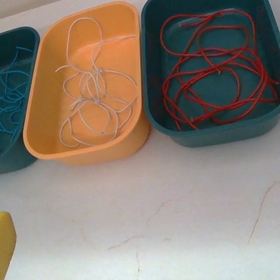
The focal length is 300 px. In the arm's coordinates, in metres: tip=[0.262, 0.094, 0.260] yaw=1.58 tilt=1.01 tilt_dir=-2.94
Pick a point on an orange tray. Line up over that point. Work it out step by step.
Orange tray: pixel (45, 145)
Going straight down, the gripper lands at: (231, 270)
Offset right in the image: about -0.229 m
Offset up in the image: about 0.152 m
Image right, in the arm's axes = (cos(yaw), sin(yaw)) = (cos(1.58), sin(1.58)) = (-0.009, 1.000)
Image up, in the arm's axes = (-sin(yaw), cos(yaw)) = (-1.000, -0.009)
Move = offset right * image right + offset up * image up = -0.229 * (-0.009, 1.000) + 0.152 * (-1.000, -0.009) = (-0.150, -0.230) m
Target = tip + move = (0.262, 0.094) + (-0.150, -0.230) = (0.112, -0.136) m
Distance to move = sqrt((-0.150)^2 + (-0.230)^2) = 0.275 m
Lined up before moving (within 0.02 m)? 0.275 >= 0.02, so no
